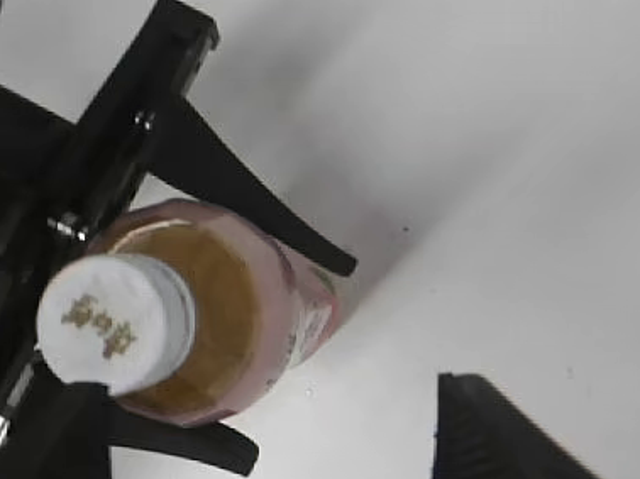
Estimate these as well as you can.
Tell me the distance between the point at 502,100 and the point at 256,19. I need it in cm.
I get 12 centimetres.

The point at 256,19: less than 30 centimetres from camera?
no

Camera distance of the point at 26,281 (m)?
That's 0.24 metres.

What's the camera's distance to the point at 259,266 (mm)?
Its depth is about 228 millimetres.

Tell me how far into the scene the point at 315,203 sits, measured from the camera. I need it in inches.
15 inches.

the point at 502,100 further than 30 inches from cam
no

